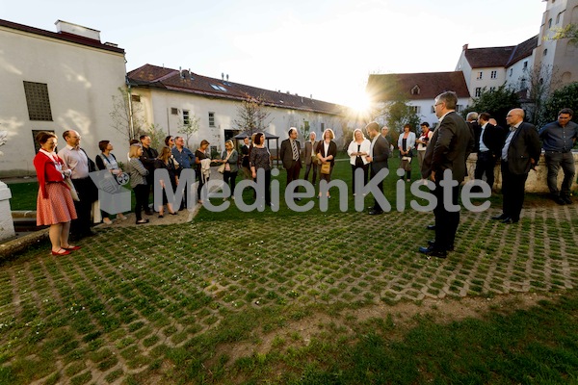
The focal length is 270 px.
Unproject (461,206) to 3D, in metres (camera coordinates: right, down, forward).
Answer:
(4.45, 0.36, 7.01)

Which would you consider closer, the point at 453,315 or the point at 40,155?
the point at 453,315

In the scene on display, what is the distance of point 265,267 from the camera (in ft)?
13.2

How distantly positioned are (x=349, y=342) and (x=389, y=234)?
317cm

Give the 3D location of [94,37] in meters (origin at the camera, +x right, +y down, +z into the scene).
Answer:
(-15.97, -12.80, 22.42)

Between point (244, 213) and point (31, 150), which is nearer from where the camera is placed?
point (244, 213)

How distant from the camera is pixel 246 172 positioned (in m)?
8.92

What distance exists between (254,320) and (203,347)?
55cm

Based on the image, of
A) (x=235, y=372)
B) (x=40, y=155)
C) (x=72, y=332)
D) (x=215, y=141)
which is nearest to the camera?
(x=235, y=372)

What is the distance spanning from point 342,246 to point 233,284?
2.00 meters

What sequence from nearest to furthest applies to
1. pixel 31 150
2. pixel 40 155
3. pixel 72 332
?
pixel 72 332 → pixel 40 155 → pixel 31 150

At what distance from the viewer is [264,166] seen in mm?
7375

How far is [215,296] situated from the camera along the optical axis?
10.7 ft

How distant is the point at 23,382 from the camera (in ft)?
6.97

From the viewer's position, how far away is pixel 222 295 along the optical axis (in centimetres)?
331

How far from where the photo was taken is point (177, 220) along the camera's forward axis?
265 inches

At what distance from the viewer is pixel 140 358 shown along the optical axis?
2.34 metres

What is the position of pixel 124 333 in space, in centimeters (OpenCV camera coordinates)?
(-161, 138, 267)

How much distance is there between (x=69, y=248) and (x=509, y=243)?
7.59 m

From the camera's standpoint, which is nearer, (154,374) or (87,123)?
(154,374)

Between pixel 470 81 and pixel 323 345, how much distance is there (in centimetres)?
5708

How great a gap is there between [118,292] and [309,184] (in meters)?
6.87

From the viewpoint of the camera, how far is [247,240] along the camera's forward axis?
5176mm
